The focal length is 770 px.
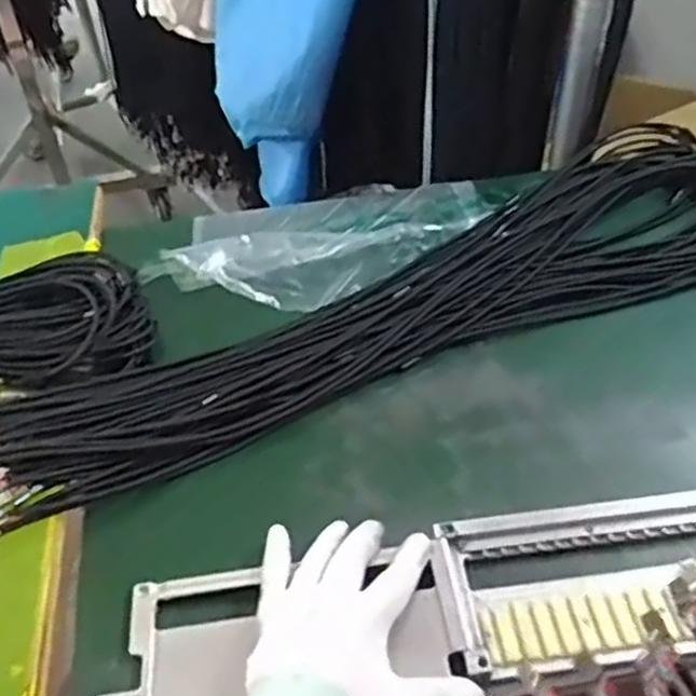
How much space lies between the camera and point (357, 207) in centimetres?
74.1

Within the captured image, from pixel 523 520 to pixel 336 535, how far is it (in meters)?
0.124

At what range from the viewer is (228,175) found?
4.906ft

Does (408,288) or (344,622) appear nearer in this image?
(344,622)

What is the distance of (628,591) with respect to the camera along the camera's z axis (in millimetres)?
476

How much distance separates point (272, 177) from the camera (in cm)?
110.6

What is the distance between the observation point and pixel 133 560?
50.9cm

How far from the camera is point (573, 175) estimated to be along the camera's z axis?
2.638 feet

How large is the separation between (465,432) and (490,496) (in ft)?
0.171

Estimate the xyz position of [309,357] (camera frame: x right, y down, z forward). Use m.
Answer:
(-0.031, 0.008, 0.617)

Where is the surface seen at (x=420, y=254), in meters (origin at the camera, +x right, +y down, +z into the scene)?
(0.066, -0.085, 0.693)

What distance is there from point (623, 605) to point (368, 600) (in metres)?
0.158

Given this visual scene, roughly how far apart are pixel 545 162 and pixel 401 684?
57.6cm

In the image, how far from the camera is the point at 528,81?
765 millimetres

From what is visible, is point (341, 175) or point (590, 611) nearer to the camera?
point (590, 611)

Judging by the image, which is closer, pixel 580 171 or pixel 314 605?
pixel 314 605

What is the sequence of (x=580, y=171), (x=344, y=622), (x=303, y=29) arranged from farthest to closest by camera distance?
(x=303, y=29) → (x=580, y=171) → (x=344, y=622)

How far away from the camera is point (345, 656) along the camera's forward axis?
1.353 ft

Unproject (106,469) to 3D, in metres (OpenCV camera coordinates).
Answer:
(-0.169, 0.085, 0.538)

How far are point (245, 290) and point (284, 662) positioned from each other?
0.328m

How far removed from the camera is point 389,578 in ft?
1.510

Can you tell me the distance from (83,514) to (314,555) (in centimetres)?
16.3

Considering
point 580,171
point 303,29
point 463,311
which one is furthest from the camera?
point 303,29
